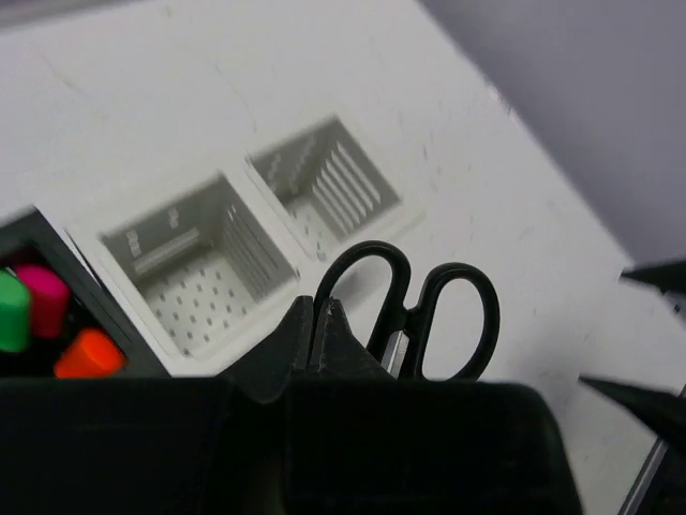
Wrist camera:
Could you estimate how much farther point x=212, y=96 is from the camera than the black cube located at x=99, y=303? Use a full sentence.
The extra depth of point x=212, y=96 over the black cube located at x=99, y=303 is 21.5 centimetres.
Give me the depth of point x=669, y=258. Use a full sentence.
Point x=669, y=258 has a depth from the camera of 56.4 centimetres.
What depth does the camera see point x=109, y=342 at? Use a full sentence.
Looking through the camera, point x=109, y=342 is about 20.5 centimetres away.
how far away is point x=606, y=115 from the camera in this shot
Use a full sentence.
Measured from the camera, point x=606, y=115 is 53.0 centimetres away.
